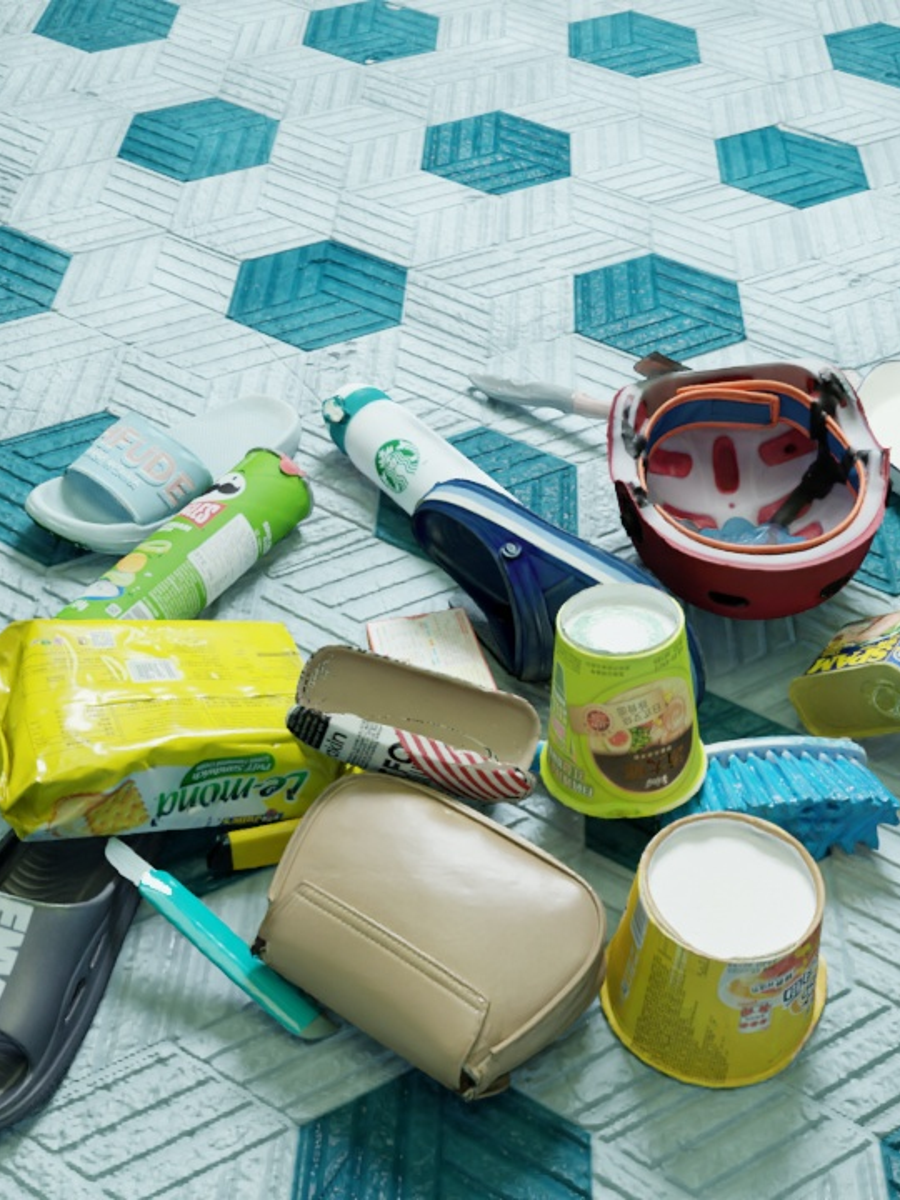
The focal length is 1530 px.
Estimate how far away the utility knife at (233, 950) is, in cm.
92.0
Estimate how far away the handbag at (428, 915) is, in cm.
91.5
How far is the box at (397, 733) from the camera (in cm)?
97.6
